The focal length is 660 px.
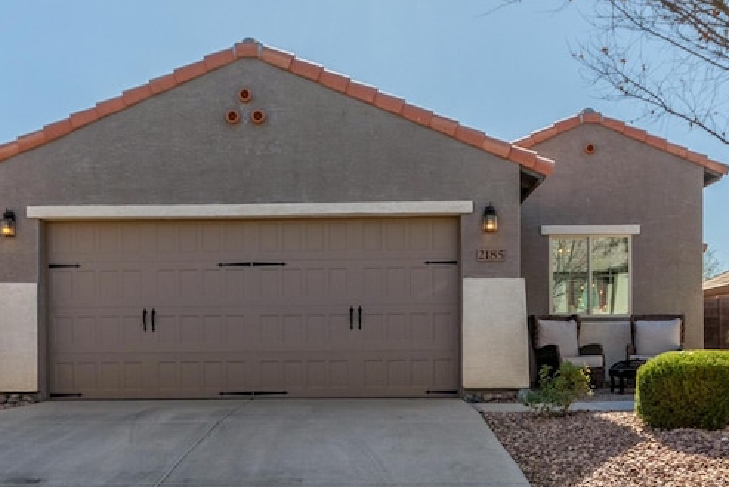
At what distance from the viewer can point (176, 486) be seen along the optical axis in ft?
16.2

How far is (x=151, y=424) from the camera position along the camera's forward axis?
274 inches

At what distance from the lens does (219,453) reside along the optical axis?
228 inches

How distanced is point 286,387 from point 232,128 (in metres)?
3.42

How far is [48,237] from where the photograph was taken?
8503 mm

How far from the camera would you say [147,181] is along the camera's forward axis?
840 cm

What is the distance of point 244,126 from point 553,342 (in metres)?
5.61

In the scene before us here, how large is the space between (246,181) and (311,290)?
1643 millimetres

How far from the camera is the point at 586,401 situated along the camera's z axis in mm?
8312

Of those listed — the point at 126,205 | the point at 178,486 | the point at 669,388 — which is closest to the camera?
the point at 178,486

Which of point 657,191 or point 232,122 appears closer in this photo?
point 232,122

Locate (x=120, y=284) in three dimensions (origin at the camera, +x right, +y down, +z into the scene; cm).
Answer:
(-321, 54, 852)

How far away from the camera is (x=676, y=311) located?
37.0 feet

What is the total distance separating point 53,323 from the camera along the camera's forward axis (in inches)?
334

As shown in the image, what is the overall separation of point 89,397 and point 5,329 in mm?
1385

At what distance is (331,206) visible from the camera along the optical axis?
8.37 metres

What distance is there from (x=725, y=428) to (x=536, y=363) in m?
4.49

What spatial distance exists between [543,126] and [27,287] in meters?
8.49

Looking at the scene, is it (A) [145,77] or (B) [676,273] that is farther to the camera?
(B) [676,273]

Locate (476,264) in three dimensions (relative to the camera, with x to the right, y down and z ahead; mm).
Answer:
(1410, 263, 8432)

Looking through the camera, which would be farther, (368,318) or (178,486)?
(368,318)

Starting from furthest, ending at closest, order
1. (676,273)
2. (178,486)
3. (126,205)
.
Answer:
(676,273)
(126,205)
(178,486)

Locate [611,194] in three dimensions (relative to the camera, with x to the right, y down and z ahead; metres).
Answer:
(4.13, -0.82, 11.39)
